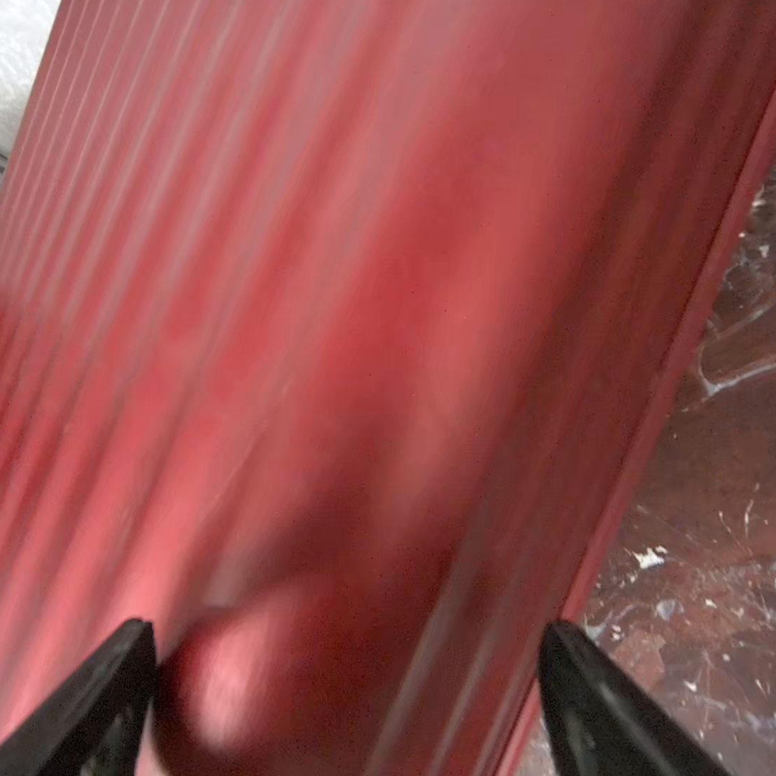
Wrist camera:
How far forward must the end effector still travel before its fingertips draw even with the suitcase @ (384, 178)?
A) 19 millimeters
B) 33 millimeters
B
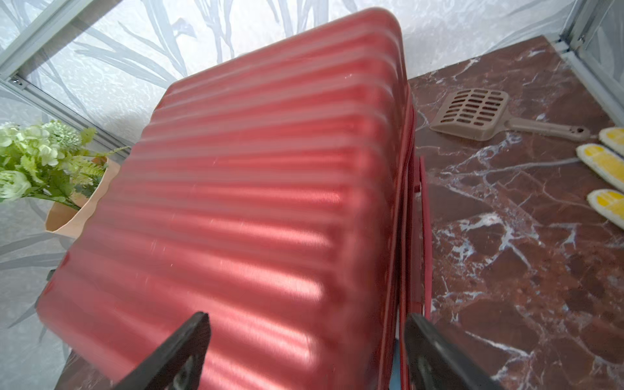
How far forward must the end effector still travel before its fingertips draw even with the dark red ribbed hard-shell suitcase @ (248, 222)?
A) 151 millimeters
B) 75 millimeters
B
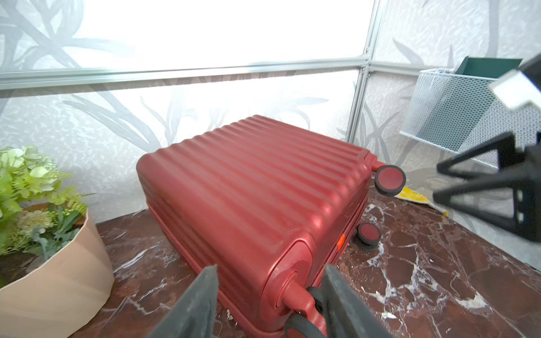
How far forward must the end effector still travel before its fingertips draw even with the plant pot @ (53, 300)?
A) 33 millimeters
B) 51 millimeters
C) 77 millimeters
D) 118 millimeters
D
